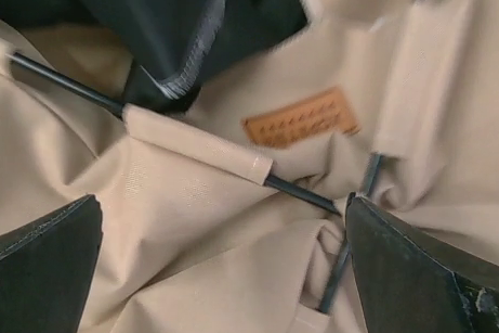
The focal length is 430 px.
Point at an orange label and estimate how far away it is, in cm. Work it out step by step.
Location: (327, 112)
Edge pixels: (253, 142), (350, 107)
Size in pixels = sqrt((350 - 253)**2 + (142 - 107)**2) = 103 px
Real size ~ 6.7 cm
Distance = focal length * real size / size in pixels = 430 * 6.7 / 103 = 28.0 cm
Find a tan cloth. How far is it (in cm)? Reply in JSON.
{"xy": [201, 324], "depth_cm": 21.9}
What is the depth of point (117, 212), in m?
0.205
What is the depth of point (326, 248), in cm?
23.2
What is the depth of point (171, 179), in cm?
20.2
